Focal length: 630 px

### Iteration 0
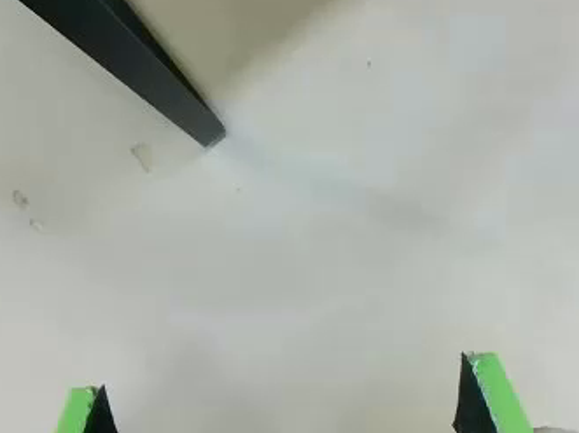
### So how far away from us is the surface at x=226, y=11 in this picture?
256mm

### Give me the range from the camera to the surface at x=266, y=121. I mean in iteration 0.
250mm


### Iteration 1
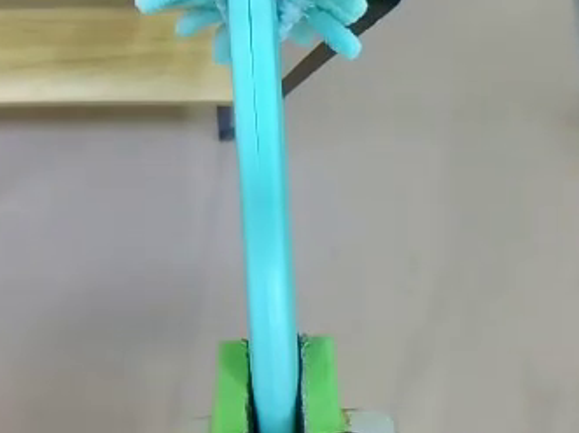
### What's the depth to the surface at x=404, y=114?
593mm

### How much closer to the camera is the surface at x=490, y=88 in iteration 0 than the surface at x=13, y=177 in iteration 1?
258mm


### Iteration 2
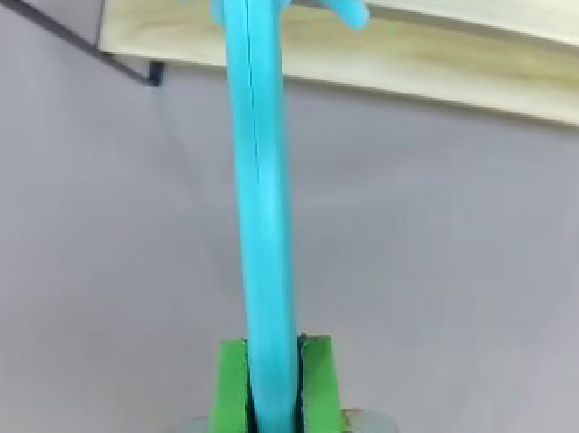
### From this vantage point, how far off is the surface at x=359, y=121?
513mm


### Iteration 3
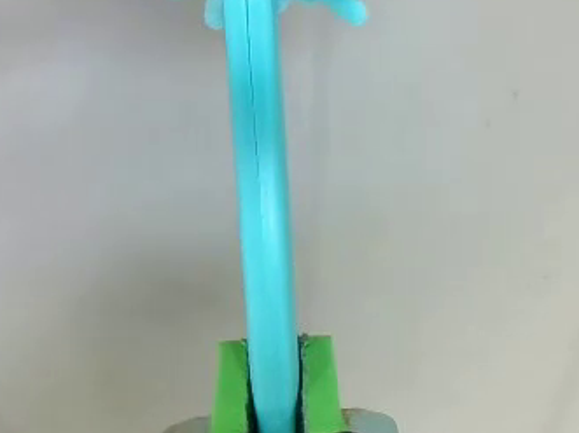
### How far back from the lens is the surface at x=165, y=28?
343mm

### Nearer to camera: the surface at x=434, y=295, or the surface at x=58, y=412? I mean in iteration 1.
the surface at x=58, y=412

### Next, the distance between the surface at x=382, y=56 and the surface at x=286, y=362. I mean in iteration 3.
271mm

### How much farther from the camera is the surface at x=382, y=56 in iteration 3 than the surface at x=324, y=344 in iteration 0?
120mm

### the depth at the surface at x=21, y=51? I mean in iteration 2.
502mm

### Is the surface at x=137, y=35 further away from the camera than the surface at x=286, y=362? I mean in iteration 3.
yes

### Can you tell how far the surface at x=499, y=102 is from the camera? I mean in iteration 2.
351mm

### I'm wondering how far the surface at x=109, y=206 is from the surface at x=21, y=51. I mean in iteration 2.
157mm

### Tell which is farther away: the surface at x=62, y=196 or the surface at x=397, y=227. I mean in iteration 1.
the surface at x=397, y=227

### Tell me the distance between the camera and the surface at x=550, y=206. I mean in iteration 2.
522mm

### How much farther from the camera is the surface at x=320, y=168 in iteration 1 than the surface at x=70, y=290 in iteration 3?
213mm

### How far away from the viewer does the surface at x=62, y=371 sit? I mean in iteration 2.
528mm

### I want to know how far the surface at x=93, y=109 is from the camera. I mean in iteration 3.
344mm

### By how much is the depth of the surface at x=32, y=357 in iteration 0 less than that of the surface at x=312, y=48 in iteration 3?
102mm

